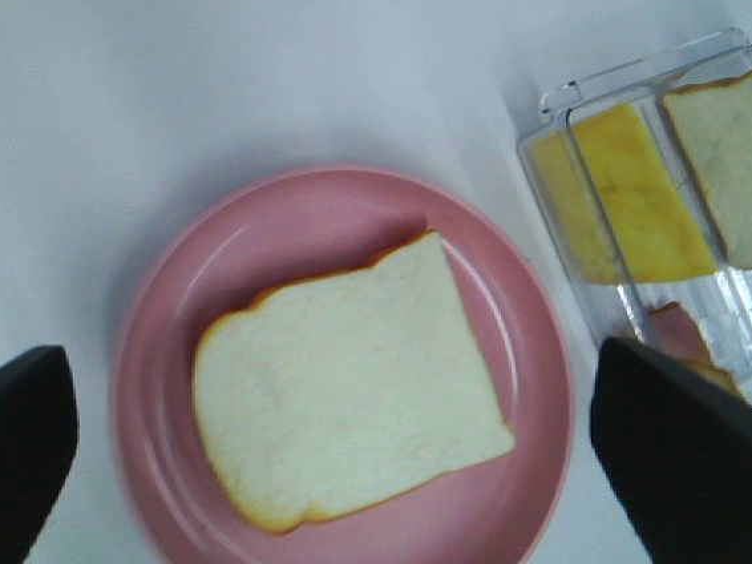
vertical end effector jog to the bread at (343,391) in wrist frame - Down 9.9 cm.
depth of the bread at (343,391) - 28.4 cm.
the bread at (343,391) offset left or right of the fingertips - Right 0.6 cm.
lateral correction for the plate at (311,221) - Left 0.8 cm.
